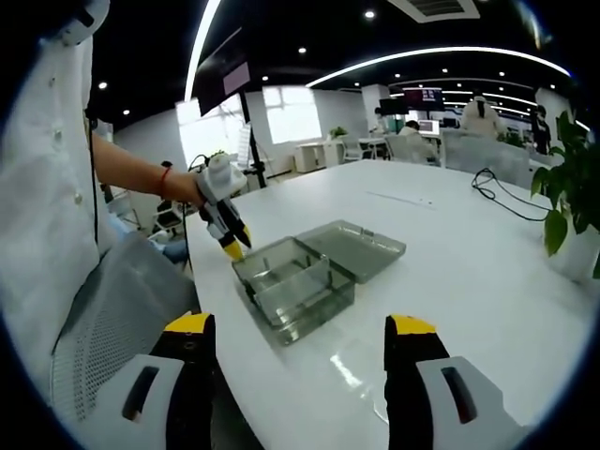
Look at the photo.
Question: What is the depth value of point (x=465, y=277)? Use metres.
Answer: Point (x=465, y=277) appears at a camera distance of 0.22 metres.

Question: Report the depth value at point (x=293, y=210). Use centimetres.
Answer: The estimated depth of point (x=293, y=210) from the camera is 59 centimetres.

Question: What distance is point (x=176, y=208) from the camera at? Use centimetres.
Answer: From the lens, point (x=176, y=208) is about 205 centimetres away.

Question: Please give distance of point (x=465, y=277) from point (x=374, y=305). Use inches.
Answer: From point (x=465, y=277) to point (x=374, y=305) it is 6 inches.

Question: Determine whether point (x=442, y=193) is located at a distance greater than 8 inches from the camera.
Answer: yes

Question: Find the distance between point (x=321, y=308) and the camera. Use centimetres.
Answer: Looking through the camera, point (x=321, y=308) is about 20 centimetres away.

